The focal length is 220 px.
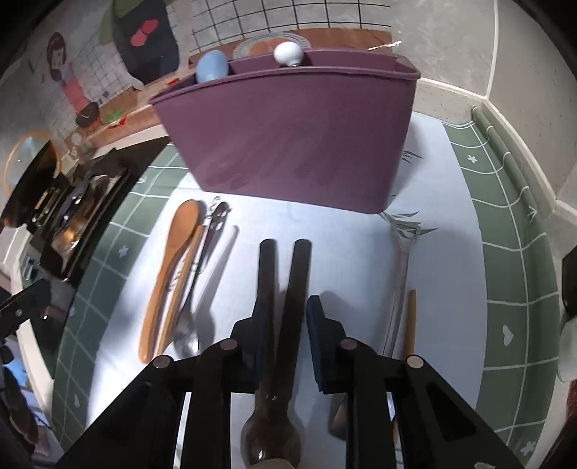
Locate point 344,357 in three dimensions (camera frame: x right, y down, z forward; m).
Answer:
(0.021, 0.041, 0.072)

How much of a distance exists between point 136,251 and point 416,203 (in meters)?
0.260

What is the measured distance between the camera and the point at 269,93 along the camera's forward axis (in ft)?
0.327

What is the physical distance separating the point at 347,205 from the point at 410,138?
0.138m

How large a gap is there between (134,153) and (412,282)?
1.477 ft

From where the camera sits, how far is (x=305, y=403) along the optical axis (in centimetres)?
10.2

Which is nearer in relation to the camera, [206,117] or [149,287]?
[206,117]

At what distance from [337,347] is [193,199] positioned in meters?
0.188

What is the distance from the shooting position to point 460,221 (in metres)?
0.140

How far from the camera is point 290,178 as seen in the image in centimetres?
15.5

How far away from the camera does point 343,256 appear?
146 mm

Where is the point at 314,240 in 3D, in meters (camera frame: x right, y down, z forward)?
(0.019, -0.004, 0.156)

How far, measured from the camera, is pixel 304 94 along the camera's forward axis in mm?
95

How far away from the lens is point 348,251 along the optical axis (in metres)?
0.147

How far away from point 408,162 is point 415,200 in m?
0.052

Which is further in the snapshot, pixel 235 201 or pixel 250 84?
pixel 235 201

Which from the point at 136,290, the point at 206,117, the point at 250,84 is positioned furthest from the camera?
the point at 136,290

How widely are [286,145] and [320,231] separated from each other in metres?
0.065

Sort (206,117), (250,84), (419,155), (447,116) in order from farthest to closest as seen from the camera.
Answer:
(447,116), (419,155), (206,117), (250,84)

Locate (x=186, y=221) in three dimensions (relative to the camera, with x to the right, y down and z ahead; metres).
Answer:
(-0.090, -0.021, 0.182)

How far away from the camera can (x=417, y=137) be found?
0.658 ft

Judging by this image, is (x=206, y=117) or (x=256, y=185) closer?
(x=206, y=117)

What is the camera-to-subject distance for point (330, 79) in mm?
84
